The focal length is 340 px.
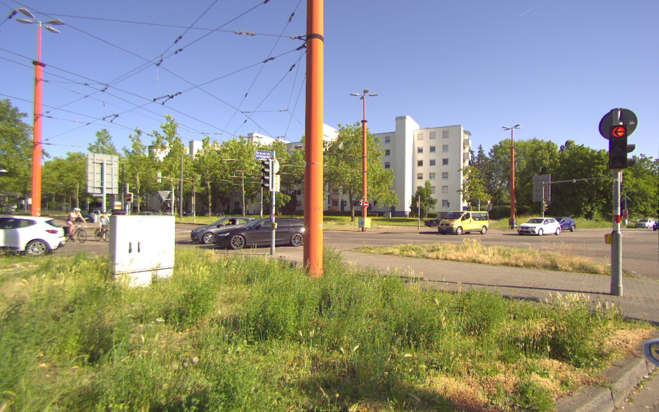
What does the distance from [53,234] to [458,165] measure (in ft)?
223

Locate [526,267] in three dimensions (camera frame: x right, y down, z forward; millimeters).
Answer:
(5422, 1571, 9423)

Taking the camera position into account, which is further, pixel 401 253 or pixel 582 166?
pixel 582 166

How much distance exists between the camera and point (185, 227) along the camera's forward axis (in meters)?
31.1

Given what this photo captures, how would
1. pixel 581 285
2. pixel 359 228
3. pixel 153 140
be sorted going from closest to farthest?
1. pixel 581 285
2. pixel 359 228
3. pixel 153 140

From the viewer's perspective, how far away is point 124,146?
50.5m

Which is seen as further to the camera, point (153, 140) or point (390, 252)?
point (153, 140)

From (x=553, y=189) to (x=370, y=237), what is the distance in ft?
174

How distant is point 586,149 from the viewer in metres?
58.5

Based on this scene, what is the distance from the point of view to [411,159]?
73645mm

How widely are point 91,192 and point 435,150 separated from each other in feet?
200

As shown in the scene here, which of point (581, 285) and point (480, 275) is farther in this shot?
point (480, 275)

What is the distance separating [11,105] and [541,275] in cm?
7693

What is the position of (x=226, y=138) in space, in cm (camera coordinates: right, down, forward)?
(-1933, -1237, 6194)

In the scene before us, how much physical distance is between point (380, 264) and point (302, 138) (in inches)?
168

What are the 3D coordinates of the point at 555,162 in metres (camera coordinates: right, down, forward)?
(39.64, -7.75, 59.97)

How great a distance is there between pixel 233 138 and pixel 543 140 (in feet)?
224

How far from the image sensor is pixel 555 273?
28.3 feet

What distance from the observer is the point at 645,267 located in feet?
32.0

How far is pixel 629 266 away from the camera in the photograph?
32.1ft

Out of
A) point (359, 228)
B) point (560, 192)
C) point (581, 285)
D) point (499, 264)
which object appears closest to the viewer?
point (581, 285)

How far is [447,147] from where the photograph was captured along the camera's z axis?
70.4m

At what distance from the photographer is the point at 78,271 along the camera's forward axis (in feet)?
19.2
